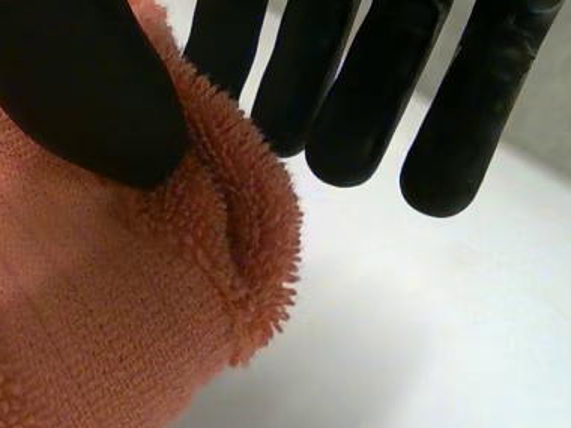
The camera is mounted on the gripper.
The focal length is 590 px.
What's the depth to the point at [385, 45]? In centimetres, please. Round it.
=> 14 centimetres
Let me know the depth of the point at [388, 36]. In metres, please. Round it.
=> 0.14 metres
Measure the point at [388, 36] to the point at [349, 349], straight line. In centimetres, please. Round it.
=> 22 centimetres
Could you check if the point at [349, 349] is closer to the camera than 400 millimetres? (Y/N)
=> Y
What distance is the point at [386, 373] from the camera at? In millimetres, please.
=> 317 millimetres
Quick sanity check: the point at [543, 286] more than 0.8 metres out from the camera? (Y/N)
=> N
